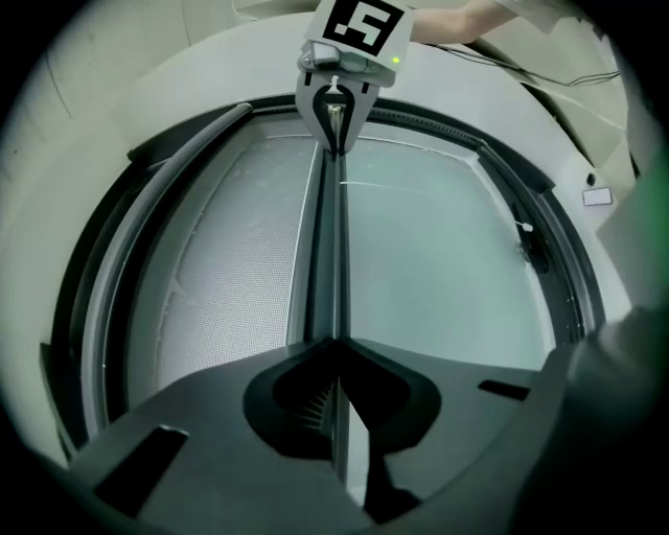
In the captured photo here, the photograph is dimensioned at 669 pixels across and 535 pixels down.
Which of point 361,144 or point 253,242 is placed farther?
point 361,144

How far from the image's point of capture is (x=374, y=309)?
18.9 centimetres

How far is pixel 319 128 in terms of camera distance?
16.1cm

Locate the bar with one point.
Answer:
[331, 261]

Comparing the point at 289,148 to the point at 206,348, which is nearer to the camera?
the point at 206,348

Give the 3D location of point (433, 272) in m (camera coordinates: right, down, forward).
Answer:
(0.144, 0.011, 0.212)

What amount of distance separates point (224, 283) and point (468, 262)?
0.380 meters

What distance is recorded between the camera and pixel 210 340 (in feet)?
0.521

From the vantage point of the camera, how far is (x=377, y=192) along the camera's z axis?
0.274m

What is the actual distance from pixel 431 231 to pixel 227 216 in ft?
1.153

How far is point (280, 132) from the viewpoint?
36.6 cm

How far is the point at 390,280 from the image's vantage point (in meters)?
0.204

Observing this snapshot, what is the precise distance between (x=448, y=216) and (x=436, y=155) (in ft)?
0.941

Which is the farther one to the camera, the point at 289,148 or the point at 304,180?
the point at 289,148

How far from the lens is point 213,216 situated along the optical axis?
236 mm

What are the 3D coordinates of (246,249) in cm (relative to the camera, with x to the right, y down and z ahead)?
(-13.1, -2.3, 21.2)

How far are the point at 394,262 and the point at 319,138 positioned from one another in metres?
0.199

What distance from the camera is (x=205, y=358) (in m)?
0.147
